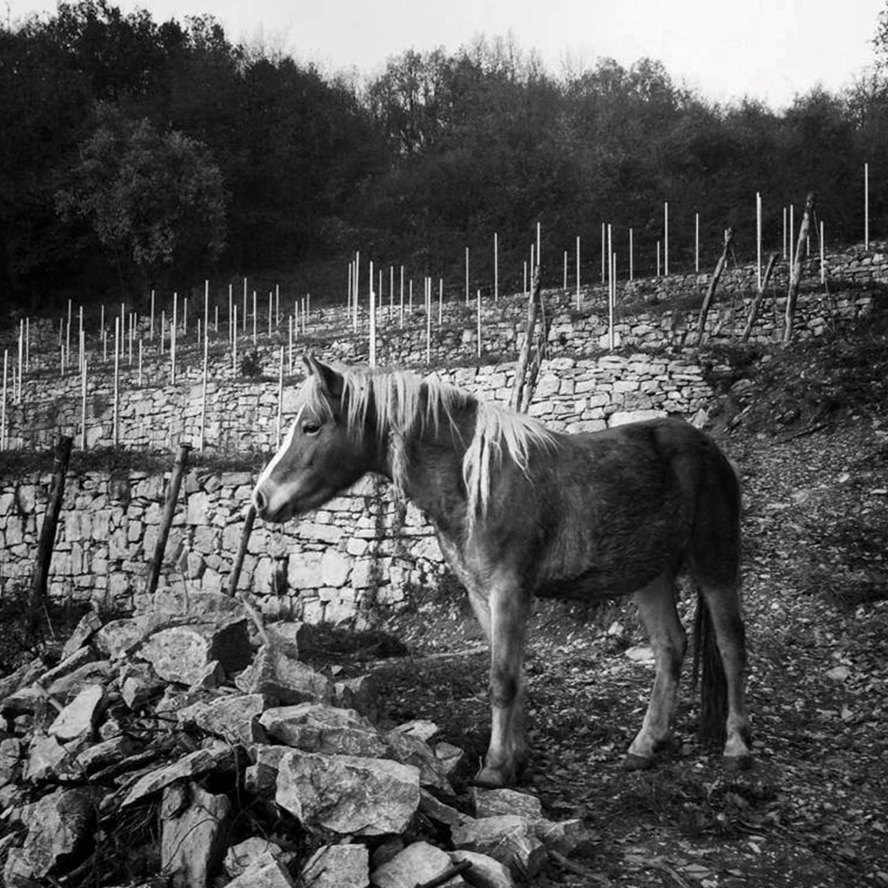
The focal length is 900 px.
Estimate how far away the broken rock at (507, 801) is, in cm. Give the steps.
Edge pixels: (471, 801), (541, 803)
Actual span ≈ 29.8 cm
Span in the image = √((541 - 471)² + (803 - 801)²) = 70 px
Distance from the camera = focal length · actual span / span in the image = 900 · 29.8 / 70 = 383.1 cm
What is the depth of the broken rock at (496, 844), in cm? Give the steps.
Edge pixels: (452, 827), (541, 869)
Actual span ≈ 37.4 cm
Span in the image = √((541 - 452)² + (869 - 827)²) = 98 px
Distance from the camera = focal length · actual span / span in the image = 900 · 37.4 / 98 = 343.5 cm
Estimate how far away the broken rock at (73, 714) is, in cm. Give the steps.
Edge pixels: (102, 685), (62, 742)
Actual span ≈ 35.8 cm
Span in the image = √((102 - 62)² + (742 - 685)²) = 70 px
Distance from the camera = focal length · actual span / span in the image = 900 · 35.8 / 70 = 460.3 cm
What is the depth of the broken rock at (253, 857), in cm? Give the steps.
Edge pixels: (225, 871), (279, 846)
Actual span ≈ 22.1 cm
Span in the image = √((279 - 225)² + (871 - 846)²) = 60 px
Distance from the camera = focal length · actual span / span in the image = 900 · 22.1 / 60 = 331.5 cm
